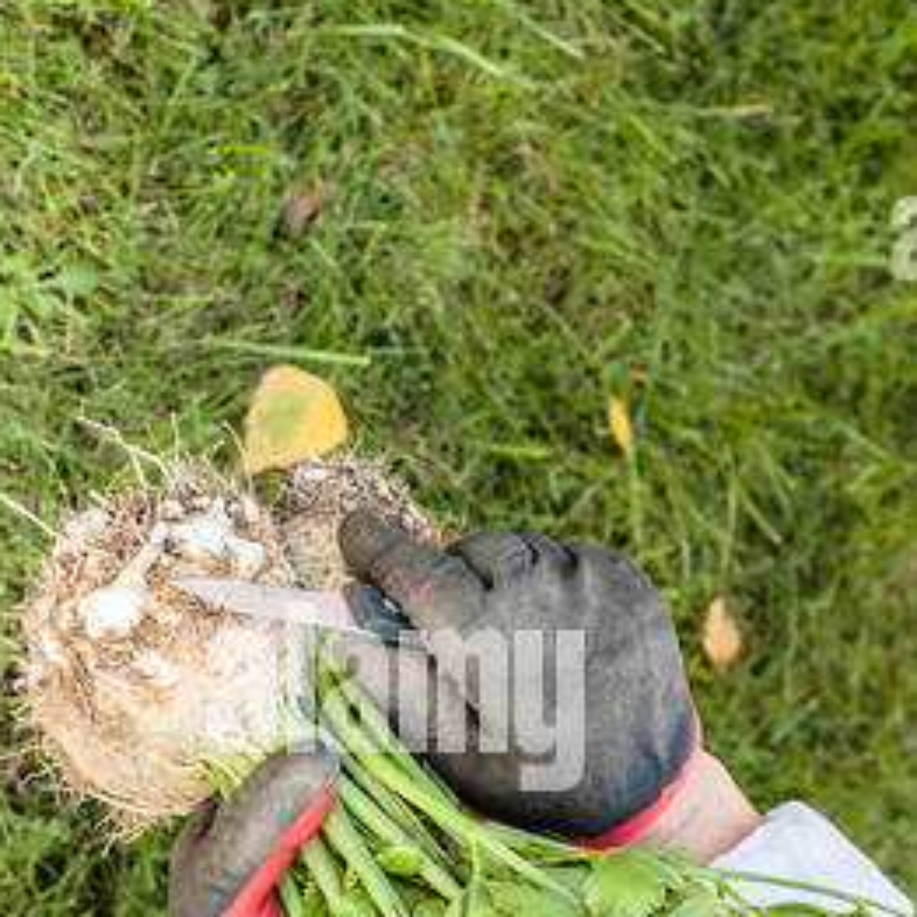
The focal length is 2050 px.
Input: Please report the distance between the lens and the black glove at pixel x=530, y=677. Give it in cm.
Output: 88.6
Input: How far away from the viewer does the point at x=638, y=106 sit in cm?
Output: 120.1
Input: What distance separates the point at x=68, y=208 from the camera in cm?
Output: 107.7
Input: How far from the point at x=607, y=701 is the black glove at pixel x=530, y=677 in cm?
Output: 4.1
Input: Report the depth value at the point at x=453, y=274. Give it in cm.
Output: 116.4
